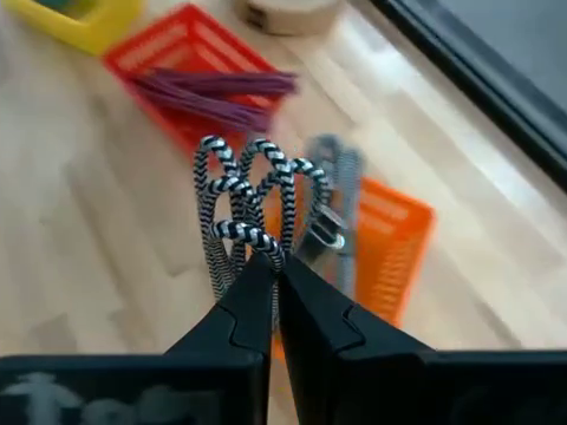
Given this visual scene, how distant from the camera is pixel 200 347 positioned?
5.9 centimetres

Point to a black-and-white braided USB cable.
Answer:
(247, 207)

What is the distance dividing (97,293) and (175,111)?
0.192m

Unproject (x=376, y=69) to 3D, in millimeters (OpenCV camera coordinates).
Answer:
(101, -158, 433)

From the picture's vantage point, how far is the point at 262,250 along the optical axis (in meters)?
0.104

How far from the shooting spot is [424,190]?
37.6 cm

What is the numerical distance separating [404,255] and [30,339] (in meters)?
0.303

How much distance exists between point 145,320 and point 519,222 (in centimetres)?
34.2

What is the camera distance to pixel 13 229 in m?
0.320

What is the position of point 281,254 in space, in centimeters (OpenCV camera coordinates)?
(-0.1, 1.1, 10.4)

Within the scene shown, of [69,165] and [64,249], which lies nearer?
[64,249]

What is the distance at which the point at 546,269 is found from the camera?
355 mm

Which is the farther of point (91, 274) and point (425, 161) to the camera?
point (425, 161)

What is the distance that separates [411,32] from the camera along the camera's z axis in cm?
44.9

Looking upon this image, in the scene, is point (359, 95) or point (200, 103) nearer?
point (200, 103)

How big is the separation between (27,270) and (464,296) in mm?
372

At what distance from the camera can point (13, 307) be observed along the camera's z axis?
11.60 inches

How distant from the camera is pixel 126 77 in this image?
0.353 meters
